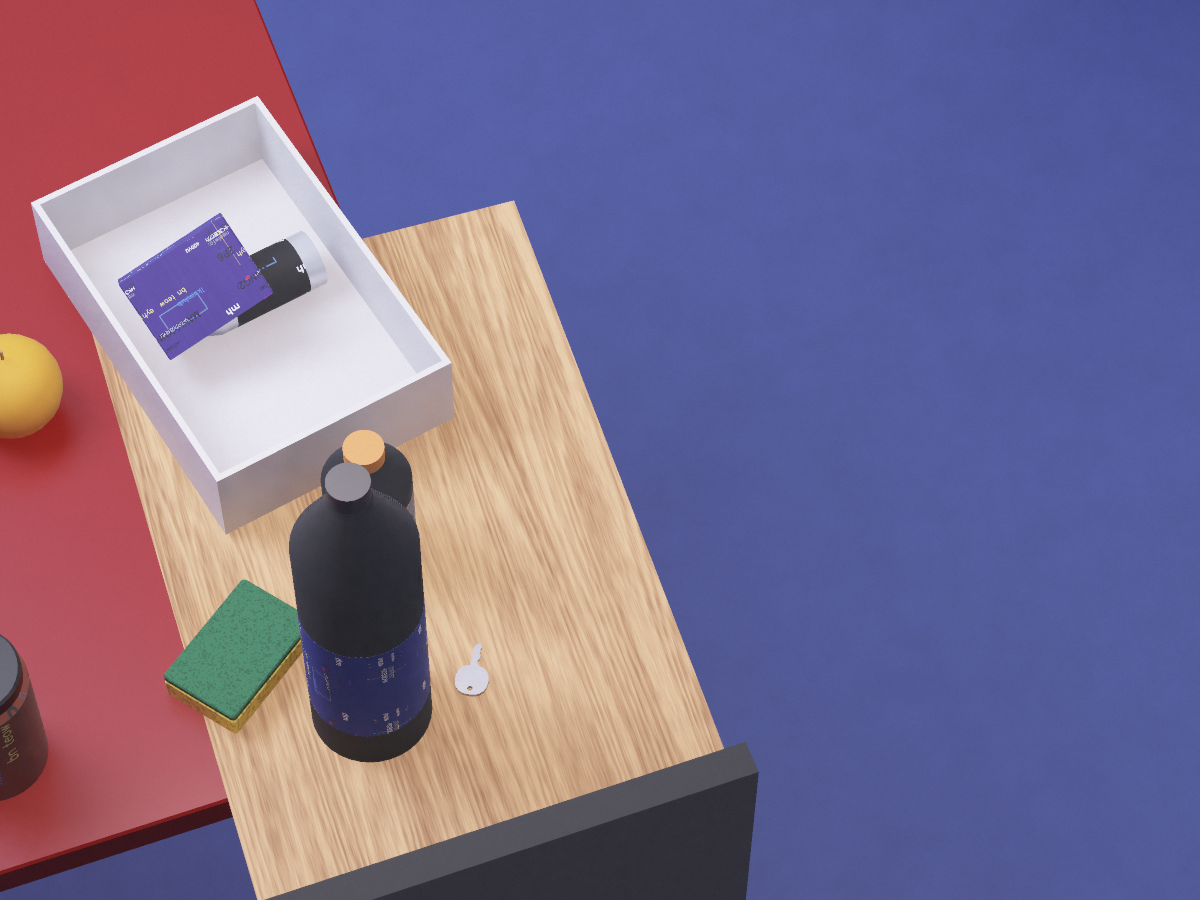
1. Would a ruler show the sponge at x=237, y=657 as wider than 10 centimeters? Yes or no?
no
2. Quick one: depth of the key? Give it in cm. Number only.
246
3. Would a 7.2 centimeters slot accommodate the box at x=195, y=286 widthwise? Yes or no?
no
